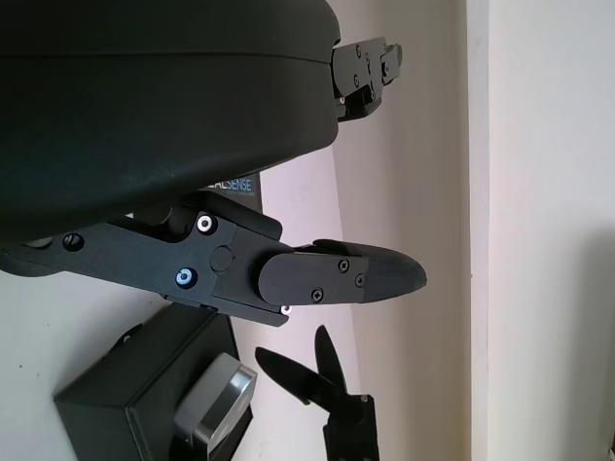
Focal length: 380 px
**I'm trying to figure out how much farther back the spot at pixel (456, 104) is than the box at (142, 406). Any idea?**
29.2cm.

**I'm trying to figure out how much farther back the spot at pixel (579, 356) is than the spot at pixel (68, 390). Any idea?**
31.3cm.

**I'm trying to figure out how much farther back the spot at pixel (570, 116) is than the spot at pixel (110, 311). Any idea?**
22.4cm.

**is the spot at pixel (523, 113) closer than 20cm to the camera**
Nope.

**Judge whether the spot at pixel (394, 36) lies more than 18cm away from the camera.**
Yep.

